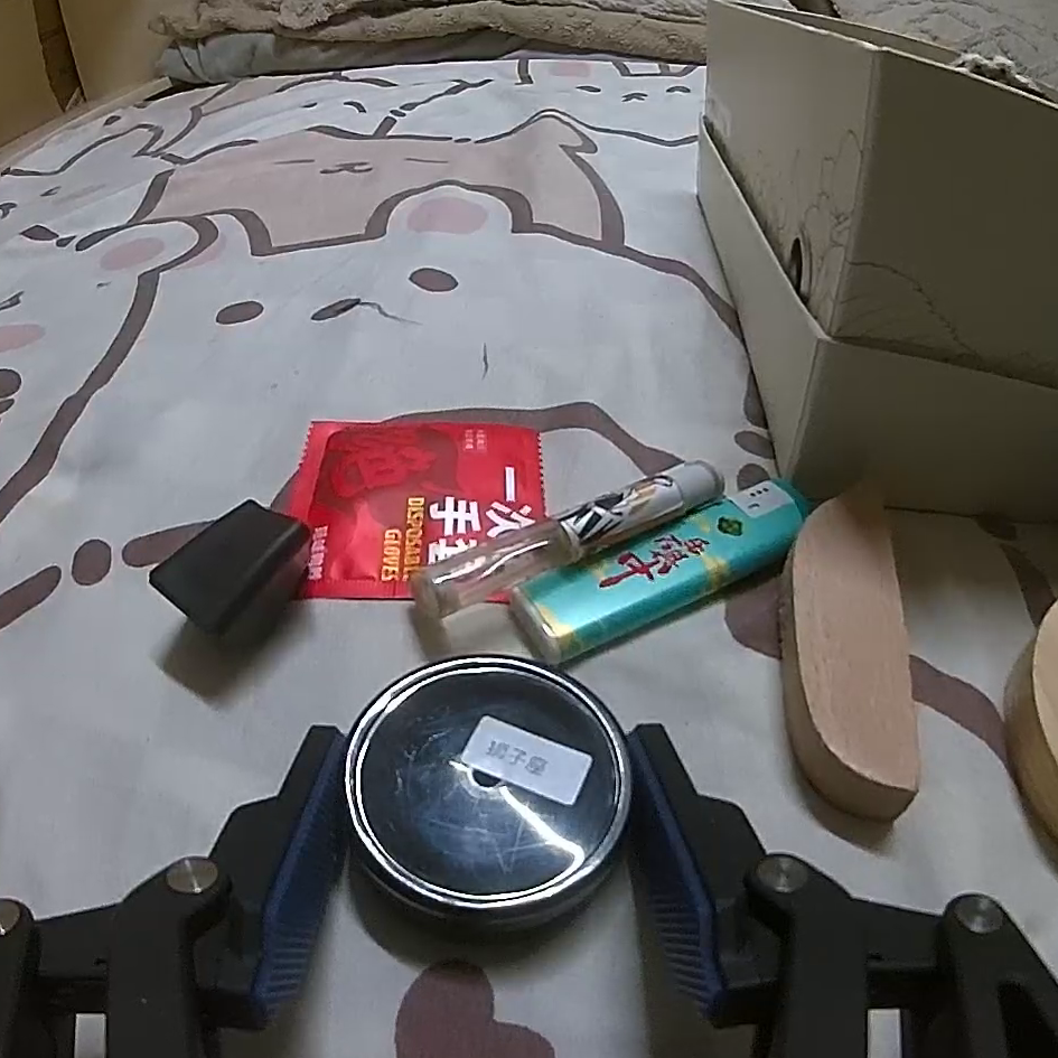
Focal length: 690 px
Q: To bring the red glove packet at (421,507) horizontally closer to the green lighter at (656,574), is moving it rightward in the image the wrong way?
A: no
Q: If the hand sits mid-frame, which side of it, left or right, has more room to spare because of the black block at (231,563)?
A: right
